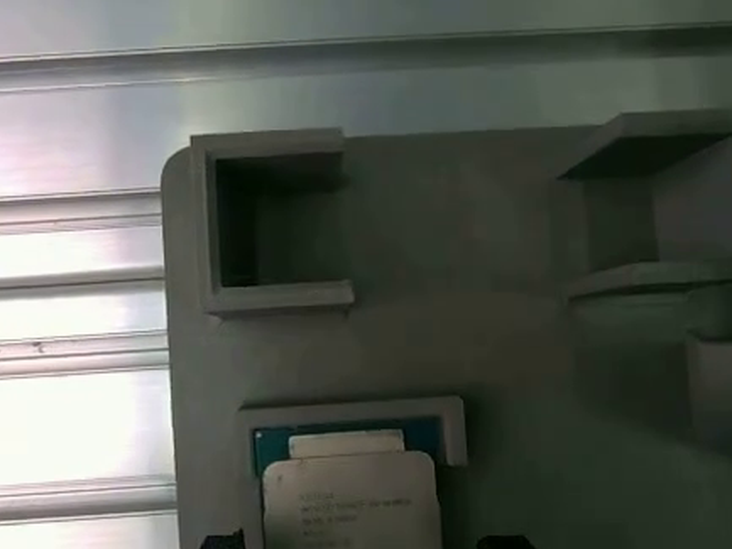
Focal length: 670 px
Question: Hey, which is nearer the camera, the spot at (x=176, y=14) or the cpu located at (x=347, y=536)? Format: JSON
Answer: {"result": "cpu located at (x=347, y=536)"}

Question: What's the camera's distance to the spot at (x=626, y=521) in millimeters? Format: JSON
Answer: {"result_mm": 183}

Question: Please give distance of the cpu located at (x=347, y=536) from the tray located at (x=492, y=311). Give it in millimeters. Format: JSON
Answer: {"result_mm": 70}

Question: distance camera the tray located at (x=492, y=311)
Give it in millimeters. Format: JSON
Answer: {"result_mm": 184}

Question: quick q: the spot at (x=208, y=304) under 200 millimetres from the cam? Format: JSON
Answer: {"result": true}

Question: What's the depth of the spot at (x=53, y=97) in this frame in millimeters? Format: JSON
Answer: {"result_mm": 184}

